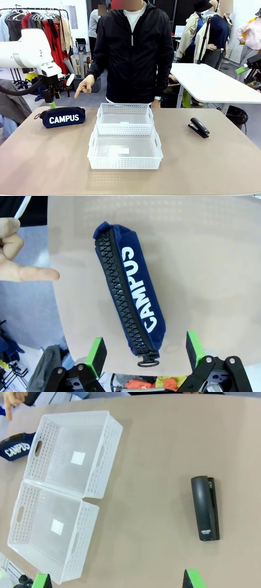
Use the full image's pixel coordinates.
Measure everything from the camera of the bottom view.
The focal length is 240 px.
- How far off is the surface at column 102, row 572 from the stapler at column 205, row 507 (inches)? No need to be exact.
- 12 inches
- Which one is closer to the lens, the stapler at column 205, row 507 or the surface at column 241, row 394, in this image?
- the stapler at column 205, row 507
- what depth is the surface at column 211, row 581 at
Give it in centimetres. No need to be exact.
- 42 centimetres
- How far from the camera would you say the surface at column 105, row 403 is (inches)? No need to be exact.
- 27 inches
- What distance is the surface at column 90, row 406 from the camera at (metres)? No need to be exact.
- 0.71 metres
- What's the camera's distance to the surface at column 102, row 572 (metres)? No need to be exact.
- 0.56 metres
